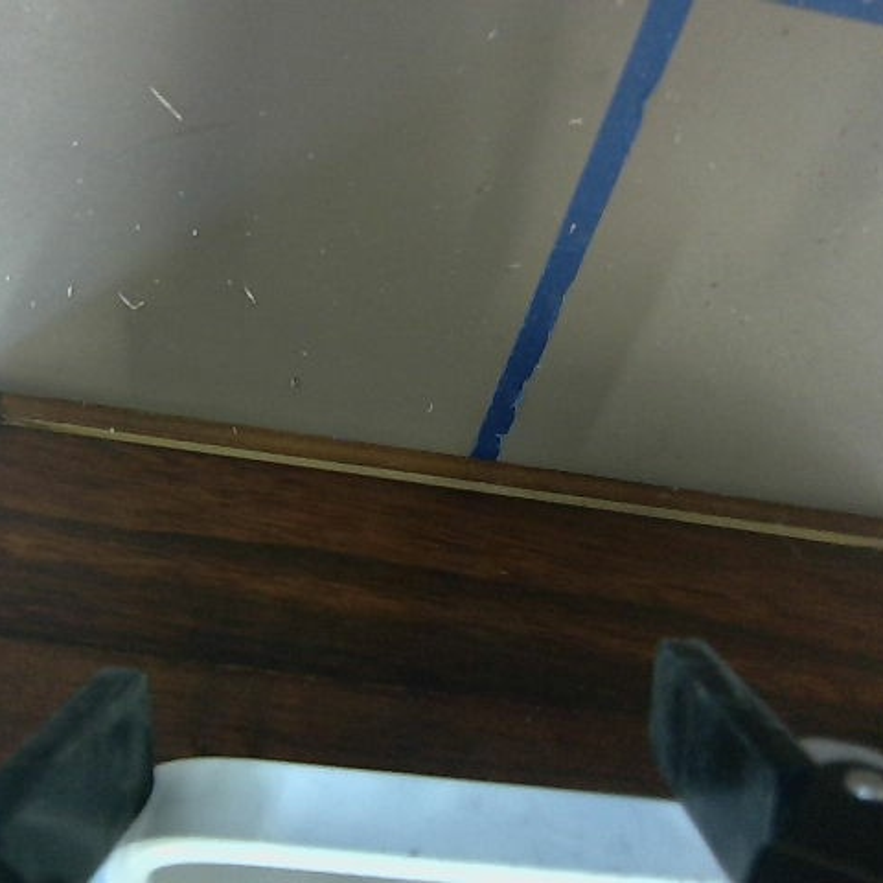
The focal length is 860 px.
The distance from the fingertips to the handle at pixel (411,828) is 3.1 centimetres.
